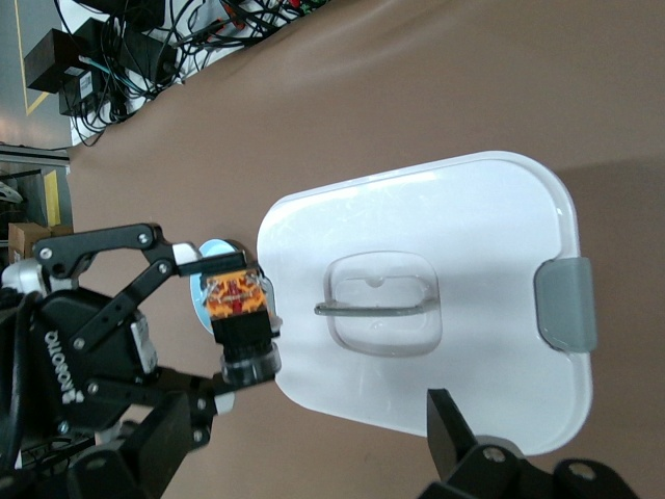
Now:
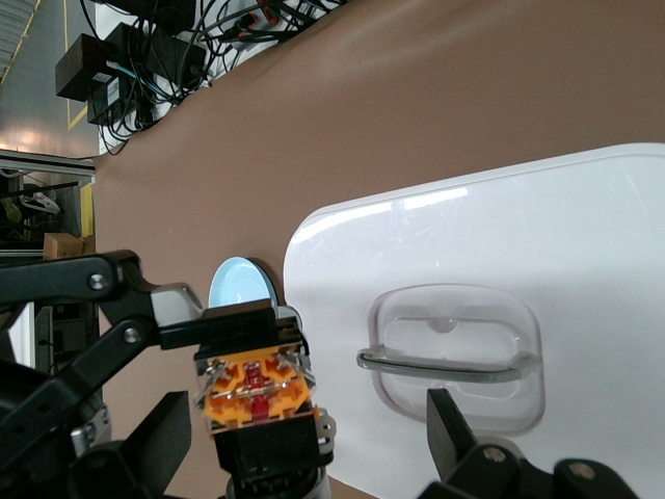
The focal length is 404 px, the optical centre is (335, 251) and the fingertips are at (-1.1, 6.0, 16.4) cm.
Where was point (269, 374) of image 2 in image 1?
[242, 287]
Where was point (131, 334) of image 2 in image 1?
[162, 267]
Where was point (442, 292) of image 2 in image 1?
[375, 258]
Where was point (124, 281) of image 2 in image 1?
[157, 238]
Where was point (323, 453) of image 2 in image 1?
[274, 332]
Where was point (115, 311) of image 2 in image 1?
[153, 255]
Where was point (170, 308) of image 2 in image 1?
[184, 253]
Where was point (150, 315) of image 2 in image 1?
[172, 258]
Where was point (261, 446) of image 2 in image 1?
[238, 327]
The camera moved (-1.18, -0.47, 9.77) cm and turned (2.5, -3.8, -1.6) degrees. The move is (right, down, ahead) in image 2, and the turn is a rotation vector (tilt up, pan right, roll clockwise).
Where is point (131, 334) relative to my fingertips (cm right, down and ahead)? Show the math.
Match in image 1: (162, 267)
Lens distortion: small
Without the rotation = (162, 267) rotated by (-2.5, 3.8, 1.6) degrees = (192, 280)
Parallax in x = 192 − 131 = 61 px
Pixels from centre = 192 − 335 = -143 px
Depth = (focal length × move right − pixels from centre × move ahead) ÷ parallax = (404 × (-1.18) − (-143) × 9.77) ÷ 61 = (-476.72 − (-1397.11)) ÷ 61 = 920.39 ÷ 61 = 15.1 cm
Right of the camera = (x − centre x) × depth ÷ focal length = (131 − 335) × 15.1 ÷ 404 = -7.6 cm
Down from the camera = (y − centre y) × depth ÷ focal length = (334 − 251) × 15.1 ÷ 404 = 3.1 cm
From the fingertips = (right, down, depth) − fingertips = (-7.6, 3.1, 15.1) − (-1.1, 6.0, 16.4) = (-6.5, -2.9, -1.3) cm
Is that point where the fingertips would close? no
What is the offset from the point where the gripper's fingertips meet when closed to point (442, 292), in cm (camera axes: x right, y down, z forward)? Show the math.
Match in image 1: (375, 258)
Lens distortion: small
Without the rotation = (375, 258) rotated by (-2.5, 3.8, 1.6) degrees = (402, 277)
Parallax in x = 402 − 442 = -40 px
Pixels from centre = 402 − 335 = 67 px
Depth = (focal length × move right − pixels from centre × move ahead) ÷ parallax = (404 × (-1.18) − 67 × 9.77) ÷ (-40) = (-476.72 − 654.59) ÷ (-40) = -1131.31 ÷ (-40) = 28.3 cm
Right of the camera = (x − centre x) × depth ÷ focal length = (442 − 335) × 28.3 ÷ 404 = 7.5 cm
Down from the camera = (y − centre y) × depth ÷ focal length = (292 − 251) × 28.3 ÷ 404 = 2.9 cm
From the fingertips = (right, down, depth) − fingertips = (7.5, 2.9, 28.3) − (-1.1, 6.0, 16.4) = (8.6, -3.1, 11.9) cm
Is that point where the fingertips would close? no
